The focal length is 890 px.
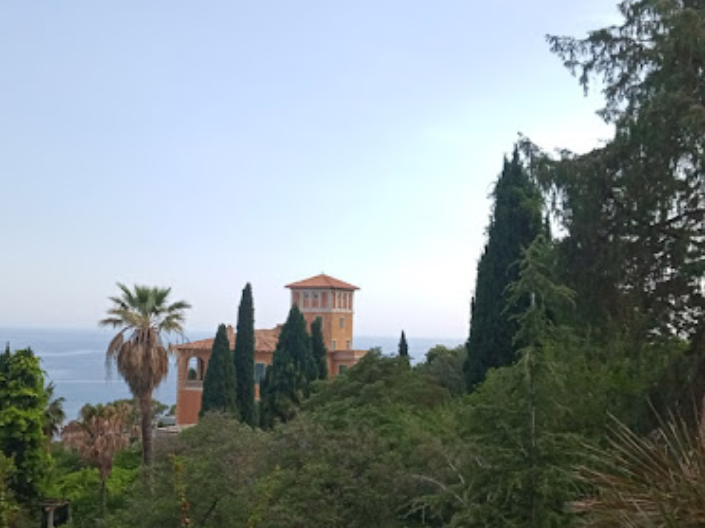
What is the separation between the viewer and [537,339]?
35.0 ft

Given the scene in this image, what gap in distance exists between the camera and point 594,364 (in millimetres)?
15867

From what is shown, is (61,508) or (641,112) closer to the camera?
(641,112)

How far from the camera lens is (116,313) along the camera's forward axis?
31560mm

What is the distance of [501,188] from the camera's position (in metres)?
30.8

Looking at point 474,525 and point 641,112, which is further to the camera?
point 641,112

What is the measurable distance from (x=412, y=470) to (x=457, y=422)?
1222 millimetres

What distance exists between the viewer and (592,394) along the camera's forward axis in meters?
14.5

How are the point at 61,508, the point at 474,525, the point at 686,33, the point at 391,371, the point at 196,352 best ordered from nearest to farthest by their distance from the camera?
the point at 474,525 < the point at 686,33 < the point at 391,371 < the point at 61,508 < the point at 196,352

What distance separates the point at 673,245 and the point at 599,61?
3.45 meters

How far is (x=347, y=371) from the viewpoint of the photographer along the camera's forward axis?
28.1 meters

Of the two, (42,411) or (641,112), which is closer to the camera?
(641,112)

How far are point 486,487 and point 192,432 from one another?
16.3 meters

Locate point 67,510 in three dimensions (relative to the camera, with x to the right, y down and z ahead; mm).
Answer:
(-10797, 9327, 32740)

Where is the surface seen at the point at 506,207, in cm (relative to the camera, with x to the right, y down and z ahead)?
(512, -186, 3024)

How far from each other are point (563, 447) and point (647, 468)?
15.9 ft

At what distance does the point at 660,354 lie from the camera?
15418 millimetres

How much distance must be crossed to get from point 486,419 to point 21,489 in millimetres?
24177

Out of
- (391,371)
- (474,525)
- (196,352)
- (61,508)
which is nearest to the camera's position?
(474,525)

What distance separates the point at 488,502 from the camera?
29.6ft

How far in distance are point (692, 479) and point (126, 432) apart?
33.0m

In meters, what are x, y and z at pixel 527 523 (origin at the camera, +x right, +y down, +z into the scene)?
(1.72, 2.56, 8.73)

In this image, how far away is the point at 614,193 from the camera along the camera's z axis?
15076 millimetres
